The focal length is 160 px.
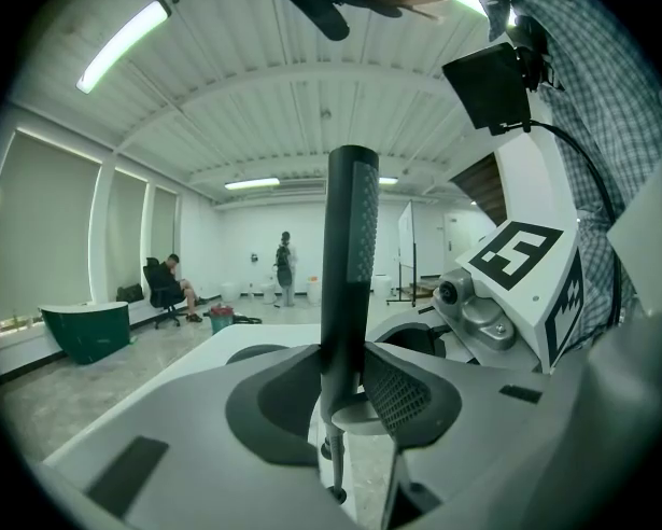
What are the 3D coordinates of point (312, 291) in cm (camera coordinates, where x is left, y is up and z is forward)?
(41.7, -60.3, 366.8)

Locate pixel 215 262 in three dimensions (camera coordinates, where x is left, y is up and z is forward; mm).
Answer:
(3300, 65, 4132)

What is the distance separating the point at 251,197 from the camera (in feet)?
13.188

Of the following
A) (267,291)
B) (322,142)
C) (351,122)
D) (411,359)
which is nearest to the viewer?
(411,359)

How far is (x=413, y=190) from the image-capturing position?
4.022 m

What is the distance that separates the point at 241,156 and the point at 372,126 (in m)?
2.393

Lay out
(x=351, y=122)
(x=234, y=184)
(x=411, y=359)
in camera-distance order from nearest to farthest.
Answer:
(x=411, y=359) → (x=351, y=122) → (x=234, y=184)

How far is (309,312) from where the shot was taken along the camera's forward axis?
3.112m

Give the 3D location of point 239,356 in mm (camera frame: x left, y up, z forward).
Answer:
(157, -156, 239)

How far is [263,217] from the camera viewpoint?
431.5 centimetres

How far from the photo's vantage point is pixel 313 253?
4.407 metres

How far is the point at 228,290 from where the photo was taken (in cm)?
389.5

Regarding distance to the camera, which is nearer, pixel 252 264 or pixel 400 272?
pixel 400 272

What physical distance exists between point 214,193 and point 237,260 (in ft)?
6.454

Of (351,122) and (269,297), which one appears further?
(269,297)

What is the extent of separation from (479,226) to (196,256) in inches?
343.15

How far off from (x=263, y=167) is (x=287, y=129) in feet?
3.258

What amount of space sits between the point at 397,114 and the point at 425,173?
6.337ft

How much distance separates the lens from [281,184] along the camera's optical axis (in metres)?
3.532

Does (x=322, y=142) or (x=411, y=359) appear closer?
(x=411, y=359)

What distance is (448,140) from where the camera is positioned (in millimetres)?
1963

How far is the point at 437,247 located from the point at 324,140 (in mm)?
4362

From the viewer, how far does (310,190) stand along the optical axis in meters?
3.736
